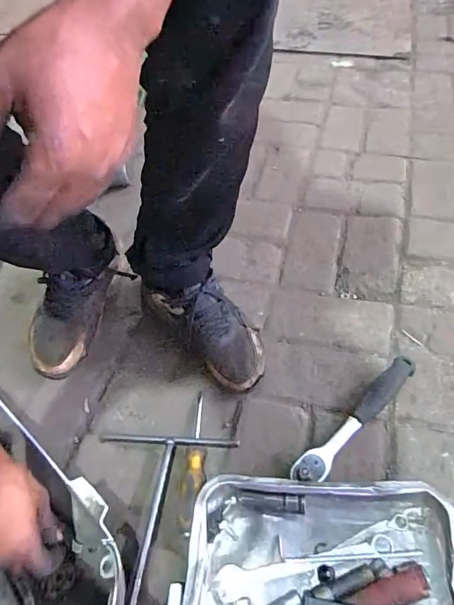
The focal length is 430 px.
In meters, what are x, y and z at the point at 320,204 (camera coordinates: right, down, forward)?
(0.199, -0.208, 0.890)

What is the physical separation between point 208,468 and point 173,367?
167 mm

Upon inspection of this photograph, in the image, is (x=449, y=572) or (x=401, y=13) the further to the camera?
(x=401, y=13)

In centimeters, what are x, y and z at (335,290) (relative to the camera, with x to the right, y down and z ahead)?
(19.7, -2.2, 76.0)

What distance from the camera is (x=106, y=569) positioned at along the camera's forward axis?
18.19 inches

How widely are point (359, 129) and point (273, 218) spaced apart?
1.208 feet

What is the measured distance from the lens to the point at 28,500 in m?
0.456

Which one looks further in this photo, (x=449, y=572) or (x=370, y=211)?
(x=370, y=211)

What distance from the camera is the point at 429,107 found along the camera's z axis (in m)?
1.088

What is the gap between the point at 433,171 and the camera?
3.019 feet

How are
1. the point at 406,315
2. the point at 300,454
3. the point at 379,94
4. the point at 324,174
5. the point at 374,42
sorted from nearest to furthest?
1. the point at 300,454
2. the point at 406,315
3. the point at 324,174
4. the point at 379,94
5. the point at 374,42

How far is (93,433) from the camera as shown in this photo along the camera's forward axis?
2.073 ft

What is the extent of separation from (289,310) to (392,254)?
227 millimetres

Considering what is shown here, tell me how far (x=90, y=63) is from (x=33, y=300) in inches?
27.25

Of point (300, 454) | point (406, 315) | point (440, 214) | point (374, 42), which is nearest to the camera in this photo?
point (300, 454)

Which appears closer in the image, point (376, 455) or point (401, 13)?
point (376, 455)

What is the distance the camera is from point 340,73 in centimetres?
120.3

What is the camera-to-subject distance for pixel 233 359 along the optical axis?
63.1 centimetres

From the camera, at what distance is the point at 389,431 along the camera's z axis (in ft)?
1.933

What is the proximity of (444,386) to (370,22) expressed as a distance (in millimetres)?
1303

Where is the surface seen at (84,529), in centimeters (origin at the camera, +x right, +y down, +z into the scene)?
(-16.8, 26.9, 51.8)

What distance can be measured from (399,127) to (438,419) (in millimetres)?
756

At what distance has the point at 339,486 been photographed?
1.712 ft
